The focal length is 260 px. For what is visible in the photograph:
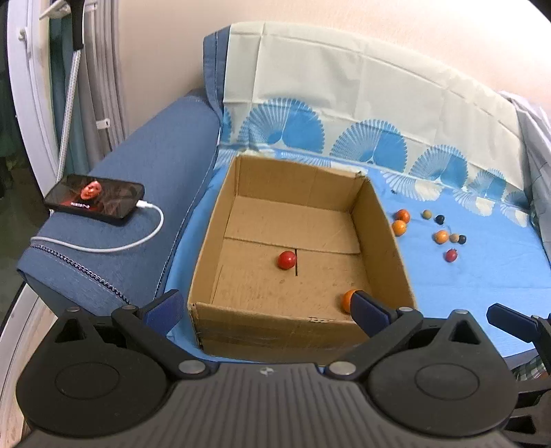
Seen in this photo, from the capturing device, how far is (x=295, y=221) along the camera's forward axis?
1.729 feet

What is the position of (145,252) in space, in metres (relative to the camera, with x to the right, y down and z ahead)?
(-0.167, 0.029, 0.318)

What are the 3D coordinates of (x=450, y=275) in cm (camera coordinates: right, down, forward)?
(43.0, 10.7, 48.8)

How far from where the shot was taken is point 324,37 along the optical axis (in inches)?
22.66

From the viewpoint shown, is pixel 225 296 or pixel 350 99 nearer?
pixel 225 296

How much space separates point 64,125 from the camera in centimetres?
50.5

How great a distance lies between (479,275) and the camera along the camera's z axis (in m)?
0.491

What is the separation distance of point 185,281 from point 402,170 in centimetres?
76.6

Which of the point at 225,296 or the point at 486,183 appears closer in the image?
the point at 225,296

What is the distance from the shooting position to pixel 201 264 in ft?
1.007

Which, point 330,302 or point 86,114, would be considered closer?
point 330,302

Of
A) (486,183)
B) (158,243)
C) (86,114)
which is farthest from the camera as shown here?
(486,183)

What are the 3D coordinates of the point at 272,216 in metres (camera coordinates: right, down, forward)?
(0.007, -0.028, 0.526)

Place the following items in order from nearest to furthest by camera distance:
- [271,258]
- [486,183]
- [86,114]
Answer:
[271,258] < [86,114] < [486,183]

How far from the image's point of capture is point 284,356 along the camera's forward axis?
31.8 centimetres

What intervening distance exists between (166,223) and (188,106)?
1.402ft

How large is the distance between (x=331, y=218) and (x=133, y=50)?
37.96 inches

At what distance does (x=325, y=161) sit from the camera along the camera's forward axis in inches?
29.80

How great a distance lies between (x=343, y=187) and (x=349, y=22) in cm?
63.6

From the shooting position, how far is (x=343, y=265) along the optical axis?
1.504ft

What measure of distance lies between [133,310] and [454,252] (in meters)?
0.670

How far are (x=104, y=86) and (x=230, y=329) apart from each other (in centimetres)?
95.1

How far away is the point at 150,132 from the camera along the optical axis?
489mm
